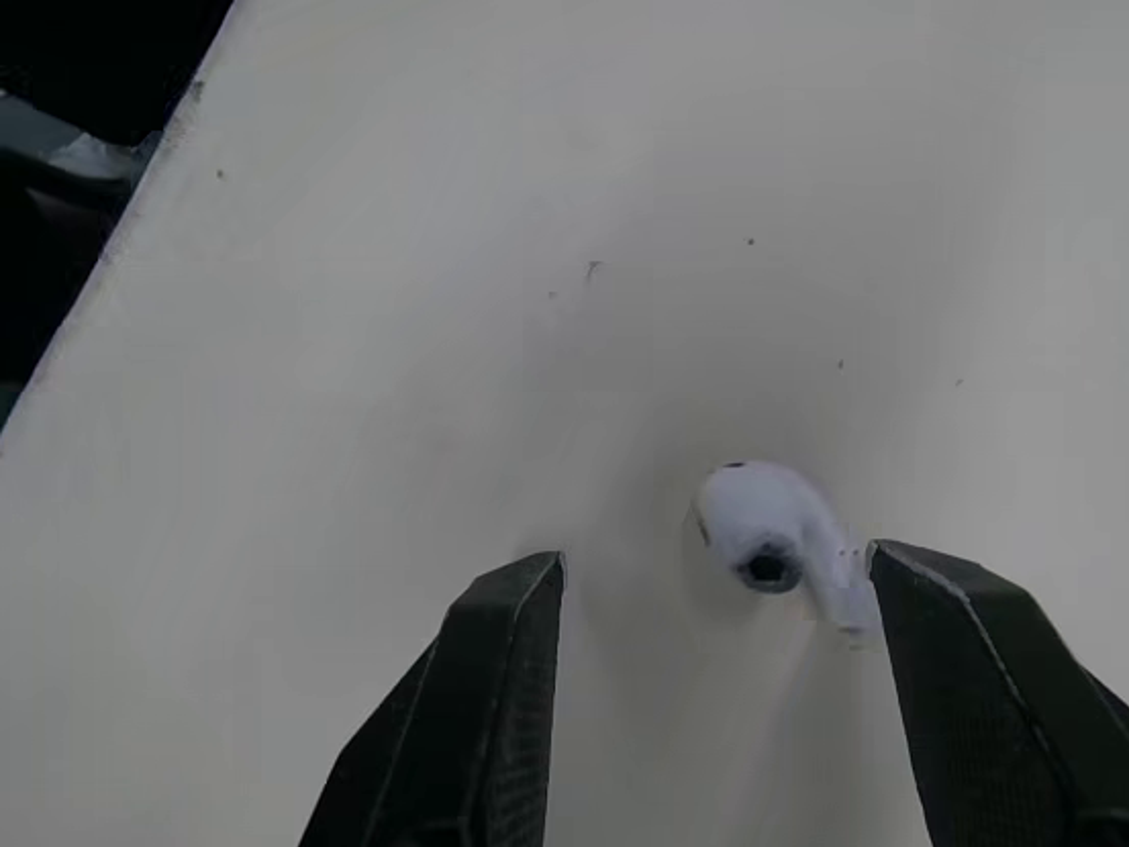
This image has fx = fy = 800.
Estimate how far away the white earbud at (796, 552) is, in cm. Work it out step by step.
Actual size ≈ 3.2 cm
Edge pixels: (716, 472), (872, 628)
Size in the image = √((872 - 716)² + (628 - 472)²) = 221 px
Distance = focal length × actual size / size in the image = 800 × 3.2 / 221 = 11.6 cm
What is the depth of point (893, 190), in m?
0.110
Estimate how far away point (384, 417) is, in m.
0.111
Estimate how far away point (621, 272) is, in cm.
11.0
